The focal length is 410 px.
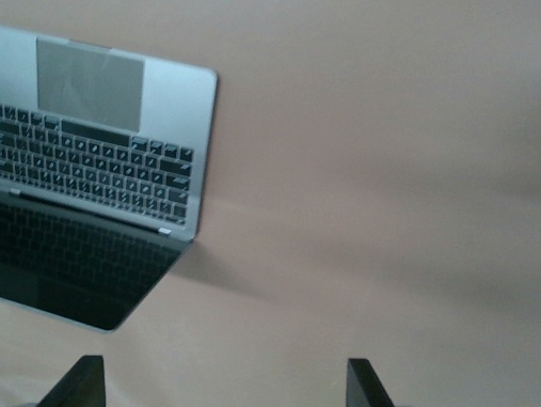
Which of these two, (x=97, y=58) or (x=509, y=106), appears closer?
(x=509, y=106)

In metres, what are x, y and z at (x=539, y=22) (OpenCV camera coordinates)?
(0.250, -0.168, 0.395)

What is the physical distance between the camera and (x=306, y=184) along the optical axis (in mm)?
485

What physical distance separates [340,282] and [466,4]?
1.071 ft

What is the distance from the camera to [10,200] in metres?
0.534

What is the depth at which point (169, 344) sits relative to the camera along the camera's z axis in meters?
0.603

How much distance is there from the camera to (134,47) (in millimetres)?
465

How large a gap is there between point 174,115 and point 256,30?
0.131m

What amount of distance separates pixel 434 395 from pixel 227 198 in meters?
0.385

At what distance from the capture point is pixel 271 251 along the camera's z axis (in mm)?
522

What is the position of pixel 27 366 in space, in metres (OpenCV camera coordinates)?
(-0.413, 0.277, 0.674)

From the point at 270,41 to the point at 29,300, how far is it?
0.343 m

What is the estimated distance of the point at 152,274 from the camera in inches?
17.18

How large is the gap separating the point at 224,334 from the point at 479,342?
1.092 feet

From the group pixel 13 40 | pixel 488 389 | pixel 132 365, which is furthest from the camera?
pixel 132 365

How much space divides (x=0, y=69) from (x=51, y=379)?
497 mm

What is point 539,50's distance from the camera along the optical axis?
1.319 feet

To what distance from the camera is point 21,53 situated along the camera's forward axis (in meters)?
0.484

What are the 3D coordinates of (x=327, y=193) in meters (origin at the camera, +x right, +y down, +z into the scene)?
(0.065, -0.011, 0.484)

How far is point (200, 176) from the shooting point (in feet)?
1.630

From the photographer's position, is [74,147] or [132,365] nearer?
[74,147]

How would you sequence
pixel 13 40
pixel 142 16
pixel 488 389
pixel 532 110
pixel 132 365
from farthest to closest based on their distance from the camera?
pixel 132 365 > pixel 488 389 > pixel 13 40 > pixel 142 16 > pixel 532 110
